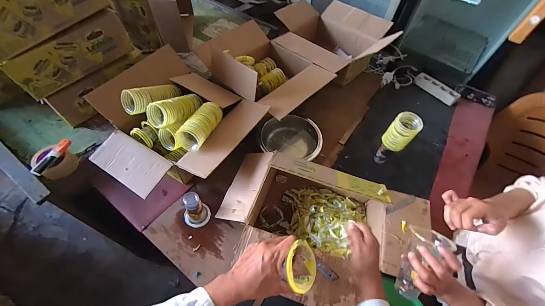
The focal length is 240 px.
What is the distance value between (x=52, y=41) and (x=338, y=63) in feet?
3.131

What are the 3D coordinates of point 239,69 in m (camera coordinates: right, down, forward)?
(-0.109, -0.274, 0.800)

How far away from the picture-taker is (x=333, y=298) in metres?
0.562

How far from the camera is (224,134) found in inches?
29.88

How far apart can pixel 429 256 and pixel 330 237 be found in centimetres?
29.4

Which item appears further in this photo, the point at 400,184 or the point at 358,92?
the point at 358,92

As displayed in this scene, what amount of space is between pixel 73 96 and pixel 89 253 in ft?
3.044

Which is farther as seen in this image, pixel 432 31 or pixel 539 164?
pixel 432 31

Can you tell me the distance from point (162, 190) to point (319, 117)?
65.2 centimetres

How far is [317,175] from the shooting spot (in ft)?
2.137

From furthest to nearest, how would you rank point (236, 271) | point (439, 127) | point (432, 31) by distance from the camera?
point (432, 31) > point (439, 127) > point (236, 271)

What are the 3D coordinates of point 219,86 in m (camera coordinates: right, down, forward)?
(-0.216, -0.271, 0.991)

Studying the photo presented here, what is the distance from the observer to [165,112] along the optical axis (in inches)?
27.74

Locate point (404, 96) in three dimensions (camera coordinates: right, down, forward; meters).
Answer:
(0.600, -0.257, 1.113)

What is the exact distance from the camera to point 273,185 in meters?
0.811

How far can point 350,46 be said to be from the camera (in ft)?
3.932

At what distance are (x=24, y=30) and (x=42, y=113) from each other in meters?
0.330

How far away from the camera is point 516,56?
4.209 ft

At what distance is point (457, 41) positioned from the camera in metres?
1.400

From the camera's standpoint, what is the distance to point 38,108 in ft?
2.830

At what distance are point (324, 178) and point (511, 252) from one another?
0.394 metres

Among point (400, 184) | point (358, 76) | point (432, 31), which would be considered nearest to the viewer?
point (400, 184)

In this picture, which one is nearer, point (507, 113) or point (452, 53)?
point (507, 113)
